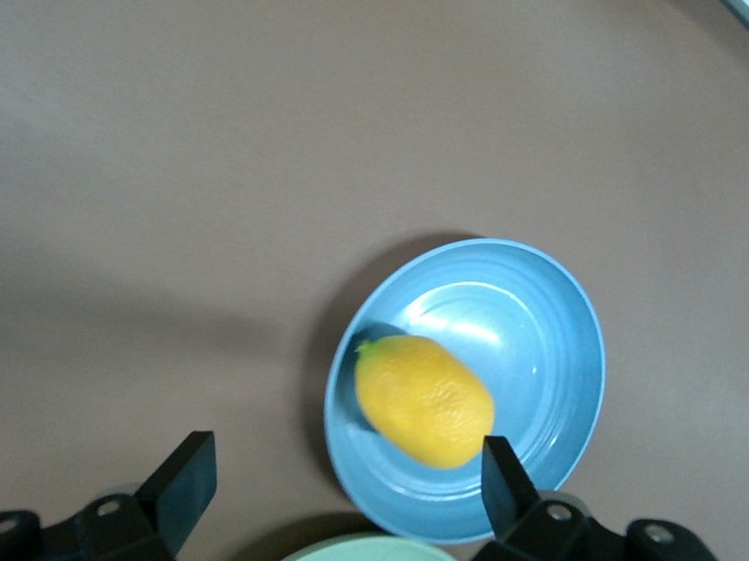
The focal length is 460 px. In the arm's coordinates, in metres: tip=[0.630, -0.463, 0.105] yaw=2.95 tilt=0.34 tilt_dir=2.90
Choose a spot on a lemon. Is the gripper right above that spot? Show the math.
Lemon: at (419, 396)
Going straight down, the gripper lands at: (297, 371)
Gap right in the picture ≈ 0.052 m
Gap up in the picture ≈ -0.001 m
Picture right, in the arm's axes = (cos(yaw), sin(yaw)) = (cos(2.95), sin(2.95)) = (-0.982, 0.190)
Picture up, in the arm's axes = (-sin(yaw), cos(yaw)) = (-0.190, -0.982)
Move = gap right × picture right + gap up × picture up = 0.052 × (-0.982, 0.190) + (-0.001) × (-0.190, -0.982) = (-0.051, 0.011) m
New position = tip + move = (0.630, -0.463) + (-0.051, 0.011) = (0.579, -0.452) m
Distance to move = √((-0.051)² + 0.011²) = 0.052 m
Lined up (within 0.02 m)? 0.052 ≥ 0.02, so no
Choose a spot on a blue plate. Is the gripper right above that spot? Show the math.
Blue plate: at (495, 300)
Going straight down, the gripper lands at: (297, 371)
Gap right in the picture ≈ 0.131 m
Gap up in the picture ≈ 0.037 m
Picture right, in the arm's axes = (cos(yaw), sin(yaw)) = (cos(2.95), sin(2.95)) = (-0.982, 0.190)
Picture up, in the arm's axes = (-sin(yaw), cos(yaw)) = (-0.190, -0.982)
Move = gap right × picture right + gap up × picture up = 0.131 × (-0.982, 0.190) + 0.037 × (-0.190, -0.982) = (-0.136, -0.011) m
New position = tip + move = (0.630, -0.463) + (-0.136, -0.011) = (0.494, -0.474) m
Distance to move = √((-0.136)² + (-0.011)²) = 0.136 m
Lined up (within 0.02 m)? 0.136 ≥ 0.02, so no
